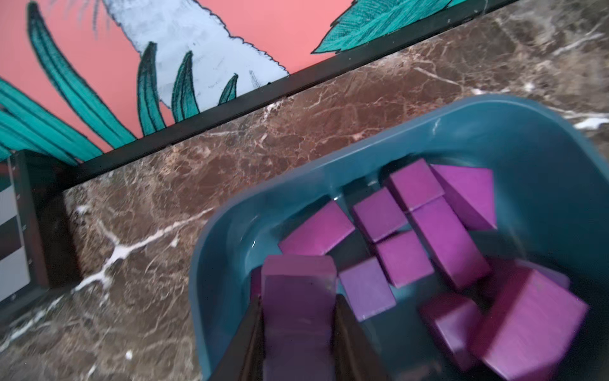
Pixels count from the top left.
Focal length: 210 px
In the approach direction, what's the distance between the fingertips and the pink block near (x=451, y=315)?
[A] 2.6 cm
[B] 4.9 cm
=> [A] 2.6 cm
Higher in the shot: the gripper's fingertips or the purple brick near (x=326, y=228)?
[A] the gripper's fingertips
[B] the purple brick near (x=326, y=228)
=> [B] the purple brick near (x=326, y=228)
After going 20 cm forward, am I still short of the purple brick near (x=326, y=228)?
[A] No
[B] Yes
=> [A] No
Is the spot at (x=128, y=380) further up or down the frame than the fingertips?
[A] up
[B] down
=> [B] down
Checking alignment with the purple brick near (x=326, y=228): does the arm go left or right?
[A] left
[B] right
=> [B] right
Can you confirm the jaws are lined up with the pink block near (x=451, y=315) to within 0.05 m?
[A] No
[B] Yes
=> [A] No
